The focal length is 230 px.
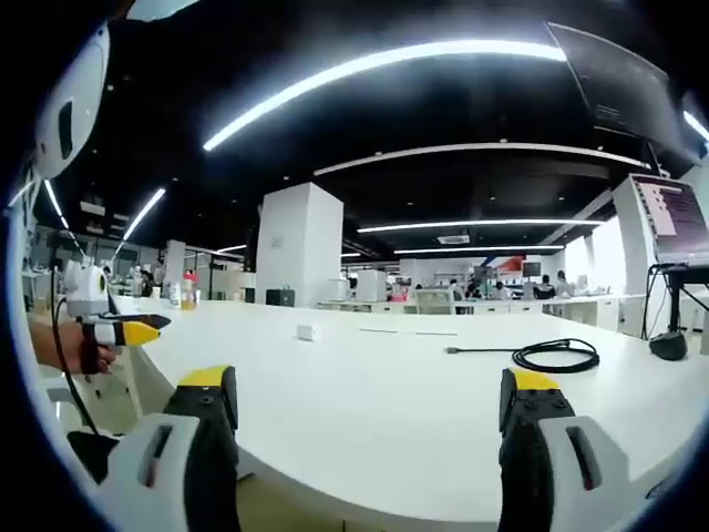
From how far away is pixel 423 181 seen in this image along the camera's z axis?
3648 mm

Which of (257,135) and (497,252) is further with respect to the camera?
(497,252)

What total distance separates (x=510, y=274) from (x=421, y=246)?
8.534ft

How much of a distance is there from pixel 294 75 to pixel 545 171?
374.9cm

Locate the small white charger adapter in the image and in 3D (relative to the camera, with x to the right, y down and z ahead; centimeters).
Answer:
(307, 331), at (-14.1, 14.4, 52.3)

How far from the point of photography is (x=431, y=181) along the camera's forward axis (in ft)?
11.86

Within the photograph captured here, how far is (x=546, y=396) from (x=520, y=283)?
6682mm

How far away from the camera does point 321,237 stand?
3.70m

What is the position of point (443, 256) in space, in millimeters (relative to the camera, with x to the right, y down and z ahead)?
(1955, -364, 5809)

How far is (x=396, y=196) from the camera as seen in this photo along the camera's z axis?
421.6cm

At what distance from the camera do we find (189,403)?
0.197ft

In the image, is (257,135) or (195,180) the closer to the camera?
(257,135)

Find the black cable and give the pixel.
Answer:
[554,356]

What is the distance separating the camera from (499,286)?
5.53 m

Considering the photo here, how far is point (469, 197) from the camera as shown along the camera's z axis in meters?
3.98

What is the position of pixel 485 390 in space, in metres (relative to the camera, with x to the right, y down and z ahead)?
(0.136, 0.138, 0.219)

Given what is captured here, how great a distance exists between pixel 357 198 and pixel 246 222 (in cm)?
266.8

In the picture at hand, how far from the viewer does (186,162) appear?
2.53 m

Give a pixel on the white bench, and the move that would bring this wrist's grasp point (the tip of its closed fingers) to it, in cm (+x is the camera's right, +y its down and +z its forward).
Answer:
[366,410], offset (-1.3, 7.9, 6.9)

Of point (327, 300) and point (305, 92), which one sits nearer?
point (305, 92)
